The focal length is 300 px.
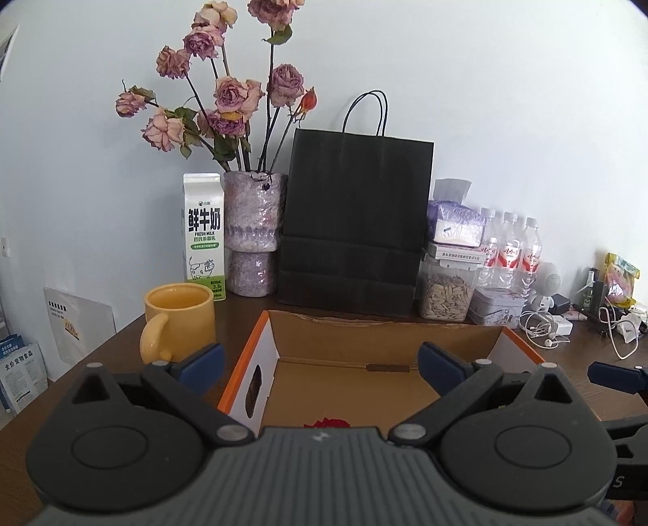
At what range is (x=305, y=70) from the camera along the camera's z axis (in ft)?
1.80

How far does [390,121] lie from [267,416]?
57.8 centimetres

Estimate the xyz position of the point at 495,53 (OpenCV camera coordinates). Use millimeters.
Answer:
(407, -510, 486)

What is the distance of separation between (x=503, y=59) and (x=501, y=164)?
0.27m

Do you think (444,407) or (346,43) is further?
(346,43)

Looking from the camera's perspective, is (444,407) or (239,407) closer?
(444,407)

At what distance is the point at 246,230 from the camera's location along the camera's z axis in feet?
1.73

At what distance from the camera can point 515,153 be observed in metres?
0.55

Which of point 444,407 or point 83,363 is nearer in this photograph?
point 444,407

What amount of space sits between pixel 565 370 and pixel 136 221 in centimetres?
98.8

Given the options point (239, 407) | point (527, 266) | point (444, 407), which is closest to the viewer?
point (444, 407)

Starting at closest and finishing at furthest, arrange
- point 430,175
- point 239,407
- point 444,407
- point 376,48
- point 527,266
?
point 444,407, point 239,407, point 430,175, point 376,48, point 527,266

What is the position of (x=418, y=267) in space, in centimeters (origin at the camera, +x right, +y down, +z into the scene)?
(17.2, -0.5, 52.2)

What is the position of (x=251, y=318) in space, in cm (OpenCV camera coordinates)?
(-11.8, 8.1, 49.2)

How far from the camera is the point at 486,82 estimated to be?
1.683 feet

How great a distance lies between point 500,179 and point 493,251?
0.17 m

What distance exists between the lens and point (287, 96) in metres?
0.42

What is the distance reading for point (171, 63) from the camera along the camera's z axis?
1.263 ft

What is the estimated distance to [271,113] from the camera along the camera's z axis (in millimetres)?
554

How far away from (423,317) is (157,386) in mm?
535

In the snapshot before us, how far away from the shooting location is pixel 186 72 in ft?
1.37

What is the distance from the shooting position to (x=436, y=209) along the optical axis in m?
0.48

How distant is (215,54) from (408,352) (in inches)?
20.58
